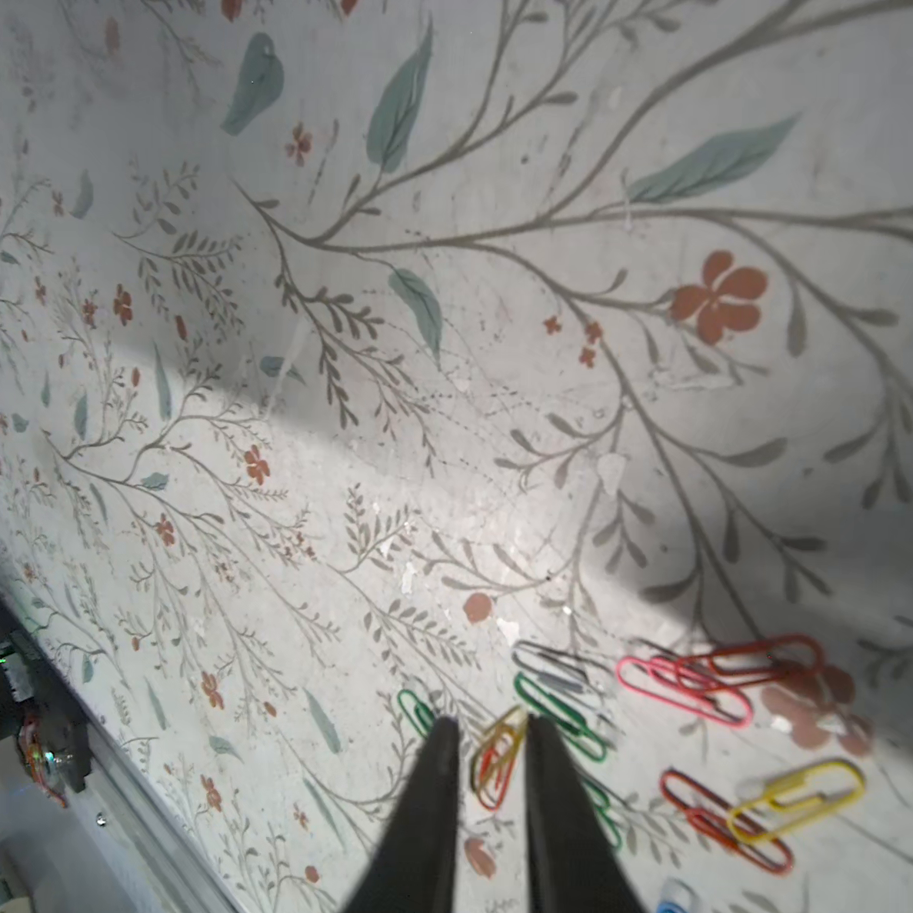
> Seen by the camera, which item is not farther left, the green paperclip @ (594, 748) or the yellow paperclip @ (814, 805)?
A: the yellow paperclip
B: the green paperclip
A
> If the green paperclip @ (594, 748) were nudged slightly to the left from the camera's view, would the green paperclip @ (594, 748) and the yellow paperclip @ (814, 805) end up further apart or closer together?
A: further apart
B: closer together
A
